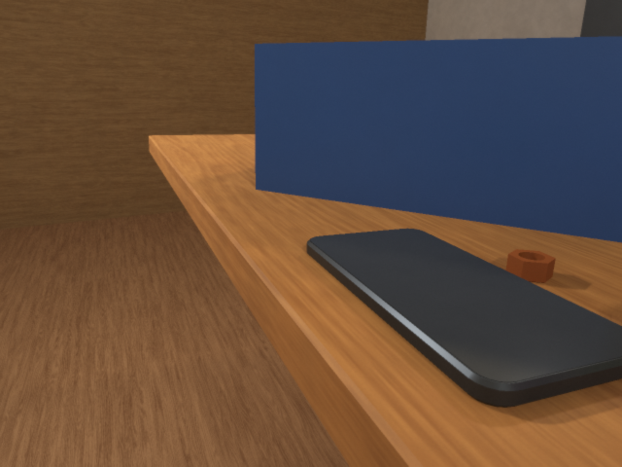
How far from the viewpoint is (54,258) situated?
2.501m

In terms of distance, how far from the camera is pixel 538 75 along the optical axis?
31.0 cm

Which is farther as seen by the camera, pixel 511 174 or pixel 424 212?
pixel 424 212

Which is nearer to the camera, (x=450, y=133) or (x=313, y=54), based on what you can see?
(x=450, y=133)

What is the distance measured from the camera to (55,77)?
2895mm

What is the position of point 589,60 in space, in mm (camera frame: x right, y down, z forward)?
(165, -102, 295)

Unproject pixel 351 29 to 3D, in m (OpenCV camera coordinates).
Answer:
(0.305, -1.541, 3.776)

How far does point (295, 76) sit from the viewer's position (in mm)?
393

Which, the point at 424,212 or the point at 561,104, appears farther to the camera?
the point at 424,212

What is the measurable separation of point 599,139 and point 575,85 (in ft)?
0.118

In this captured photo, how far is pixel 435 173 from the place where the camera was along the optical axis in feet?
1.169

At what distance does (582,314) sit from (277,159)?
0.281 metres

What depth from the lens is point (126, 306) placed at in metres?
1.983

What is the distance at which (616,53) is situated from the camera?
28.8cm

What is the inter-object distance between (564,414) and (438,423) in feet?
0.123

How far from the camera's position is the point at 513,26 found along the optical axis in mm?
3413

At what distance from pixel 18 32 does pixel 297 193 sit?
119.21 inches

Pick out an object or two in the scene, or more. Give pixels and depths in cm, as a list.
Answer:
- phone (474, 316): 18.5 cm
